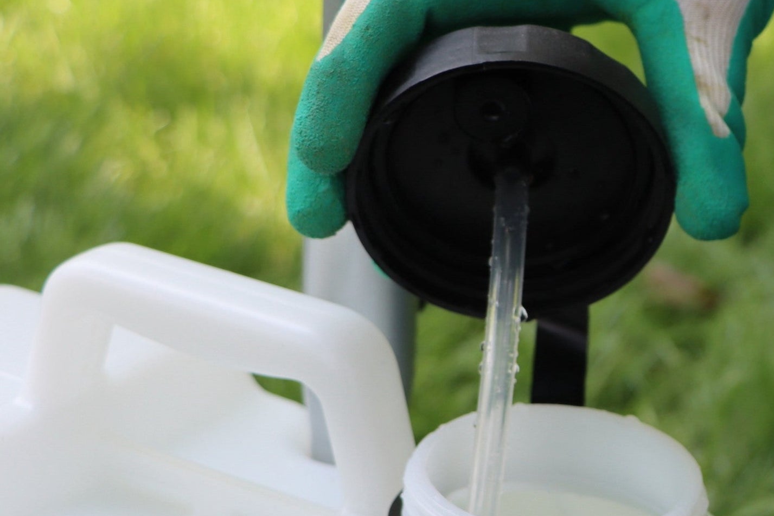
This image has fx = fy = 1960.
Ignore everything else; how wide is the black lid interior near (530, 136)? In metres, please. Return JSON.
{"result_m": 0.101}
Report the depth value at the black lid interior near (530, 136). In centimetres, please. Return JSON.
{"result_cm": 61.5}
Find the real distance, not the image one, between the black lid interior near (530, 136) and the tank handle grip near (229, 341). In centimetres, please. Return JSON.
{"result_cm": 11.5}
